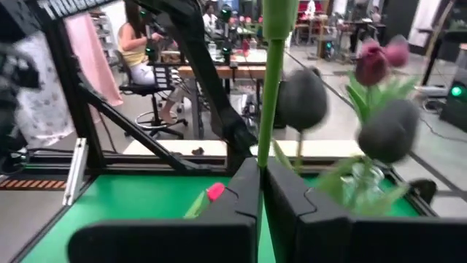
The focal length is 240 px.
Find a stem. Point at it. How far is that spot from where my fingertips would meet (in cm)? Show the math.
Where the fingertips would meet: pixel (255, 170), depth ≈ 10.9 cm
Stem: pixel (276, 44), depth ≈ 8.0 cm
Forward = object depth − fingertip depth = 8.0 − 10.9 = -2.9 cm
Right of the fingertips ≈ 0.4 cm
Down from the fingertips ≈ -4.7 cm
Distance = √(forward² + right² + down²) = √((-2.9)² + 0.4² + (-4.7)²) = 5.5 cm
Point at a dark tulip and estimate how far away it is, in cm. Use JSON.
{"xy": [302, 98], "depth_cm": 15.6}
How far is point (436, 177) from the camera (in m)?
1.91
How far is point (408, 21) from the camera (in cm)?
414.7
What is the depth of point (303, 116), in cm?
15.8
